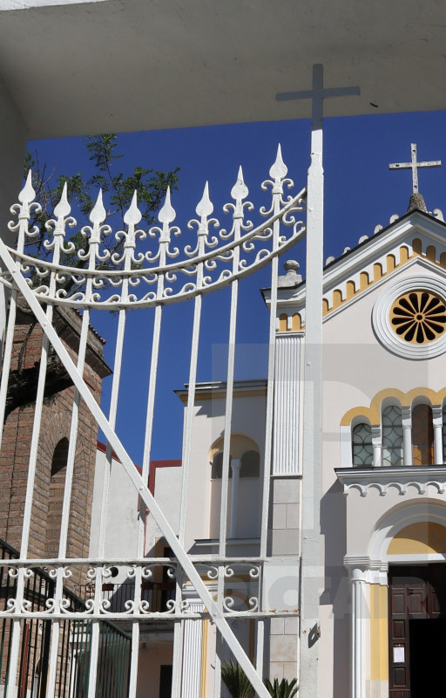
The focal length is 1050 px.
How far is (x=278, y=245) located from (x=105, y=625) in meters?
4.48

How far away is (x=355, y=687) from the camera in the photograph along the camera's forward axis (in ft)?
57.7

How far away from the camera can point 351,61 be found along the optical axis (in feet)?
15.7

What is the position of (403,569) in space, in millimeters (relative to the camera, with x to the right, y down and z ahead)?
(3368, 4106, 19083)

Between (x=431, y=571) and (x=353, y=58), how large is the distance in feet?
50.8

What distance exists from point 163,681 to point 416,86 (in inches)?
819

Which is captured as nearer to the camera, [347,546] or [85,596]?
[85,596]

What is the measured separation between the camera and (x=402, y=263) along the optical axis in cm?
2188

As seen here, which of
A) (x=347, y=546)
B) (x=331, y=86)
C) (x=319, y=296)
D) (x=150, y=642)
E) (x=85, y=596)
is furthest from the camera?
(x=150, y=642)

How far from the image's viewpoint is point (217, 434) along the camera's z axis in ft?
68.3

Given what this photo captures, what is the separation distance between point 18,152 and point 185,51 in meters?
1.01

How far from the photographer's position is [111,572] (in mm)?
3927

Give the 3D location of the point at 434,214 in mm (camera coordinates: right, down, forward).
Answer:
(4418, -2797, 21844)

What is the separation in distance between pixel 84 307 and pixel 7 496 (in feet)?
18.6

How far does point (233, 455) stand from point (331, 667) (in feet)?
17.4

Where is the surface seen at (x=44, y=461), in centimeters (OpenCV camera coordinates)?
(-167, 107, 1000)

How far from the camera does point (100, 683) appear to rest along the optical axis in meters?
7.53

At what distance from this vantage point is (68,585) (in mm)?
6700

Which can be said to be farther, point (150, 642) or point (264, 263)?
point (150, 642)

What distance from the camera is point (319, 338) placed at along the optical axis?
13.2 ft

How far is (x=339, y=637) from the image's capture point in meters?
18.4

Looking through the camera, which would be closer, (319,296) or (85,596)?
(319,296)

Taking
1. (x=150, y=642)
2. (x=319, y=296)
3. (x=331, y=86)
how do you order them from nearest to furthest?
(x=319, y=296) < (x=331, y=86) < (x=150, y=642)
